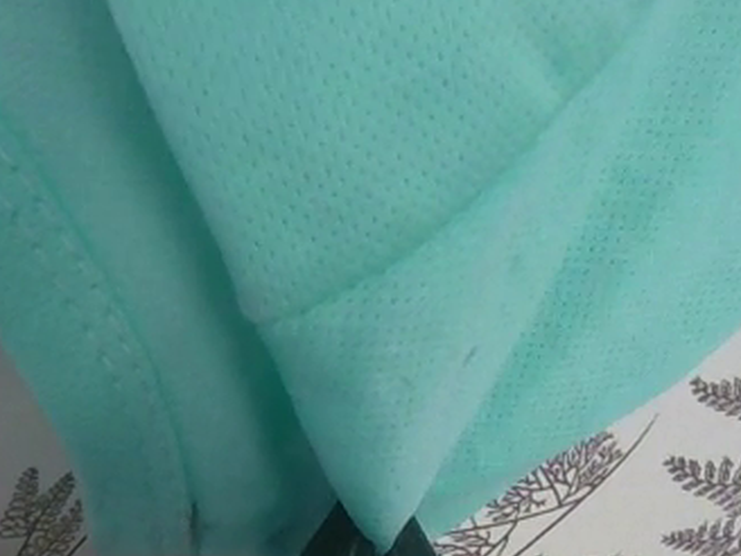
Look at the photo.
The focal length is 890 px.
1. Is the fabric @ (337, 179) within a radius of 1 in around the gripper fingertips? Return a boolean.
false
